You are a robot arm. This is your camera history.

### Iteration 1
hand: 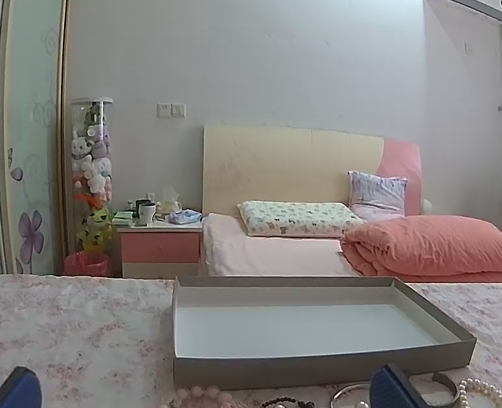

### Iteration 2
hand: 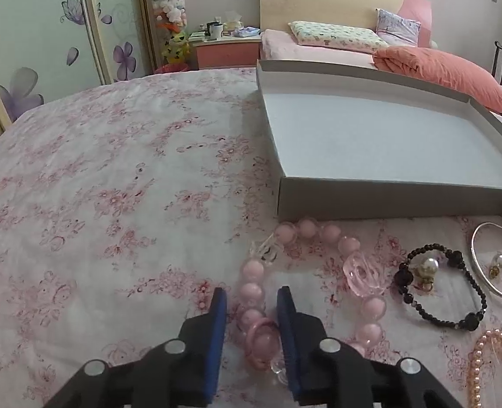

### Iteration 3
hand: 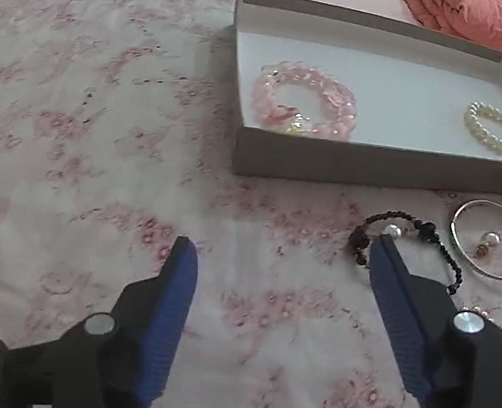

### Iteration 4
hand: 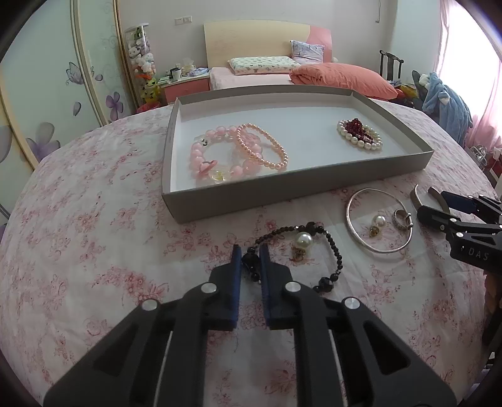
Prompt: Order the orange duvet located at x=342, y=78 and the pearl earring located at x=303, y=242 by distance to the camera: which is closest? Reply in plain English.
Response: The pearl earring is closest.

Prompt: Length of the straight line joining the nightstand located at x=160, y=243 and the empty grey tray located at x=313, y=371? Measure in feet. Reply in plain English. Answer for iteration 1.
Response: ~6.1ft

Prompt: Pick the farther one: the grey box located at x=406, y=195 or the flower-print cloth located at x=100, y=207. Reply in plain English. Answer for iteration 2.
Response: The flower-print cloth is more distant.

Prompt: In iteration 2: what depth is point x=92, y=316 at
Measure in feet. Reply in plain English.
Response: That's 0.4ft.

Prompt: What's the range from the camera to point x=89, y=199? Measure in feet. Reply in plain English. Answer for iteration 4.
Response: Approximately 0.5ft.

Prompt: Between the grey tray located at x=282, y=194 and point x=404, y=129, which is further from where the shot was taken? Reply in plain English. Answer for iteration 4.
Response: point x=404, y=129

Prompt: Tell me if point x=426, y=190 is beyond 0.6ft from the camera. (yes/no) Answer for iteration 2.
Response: No

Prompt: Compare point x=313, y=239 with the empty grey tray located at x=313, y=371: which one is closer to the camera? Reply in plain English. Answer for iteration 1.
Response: the empty grey tray located at x=313, y=371

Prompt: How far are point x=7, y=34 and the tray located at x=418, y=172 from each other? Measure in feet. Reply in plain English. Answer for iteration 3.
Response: Estimated: 1.1ft.

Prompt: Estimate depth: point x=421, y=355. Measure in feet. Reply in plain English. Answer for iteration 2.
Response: Roughly 0.3ft.

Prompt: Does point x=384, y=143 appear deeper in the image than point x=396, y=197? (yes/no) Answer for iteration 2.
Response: Yes

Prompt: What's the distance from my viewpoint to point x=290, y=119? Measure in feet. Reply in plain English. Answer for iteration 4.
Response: Around 0.8ft.

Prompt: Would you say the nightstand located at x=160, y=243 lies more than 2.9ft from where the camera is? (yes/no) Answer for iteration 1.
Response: Yes

